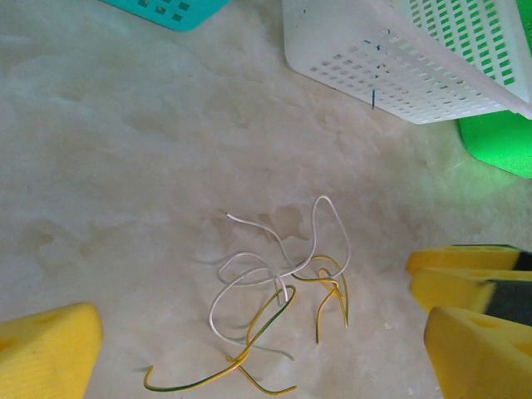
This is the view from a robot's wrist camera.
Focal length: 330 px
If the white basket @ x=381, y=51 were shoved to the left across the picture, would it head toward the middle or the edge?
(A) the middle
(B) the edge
A

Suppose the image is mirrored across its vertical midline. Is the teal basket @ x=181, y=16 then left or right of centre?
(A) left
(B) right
B

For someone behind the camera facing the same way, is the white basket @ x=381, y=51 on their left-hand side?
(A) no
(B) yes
A

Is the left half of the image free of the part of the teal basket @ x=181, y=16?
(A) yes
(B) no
B

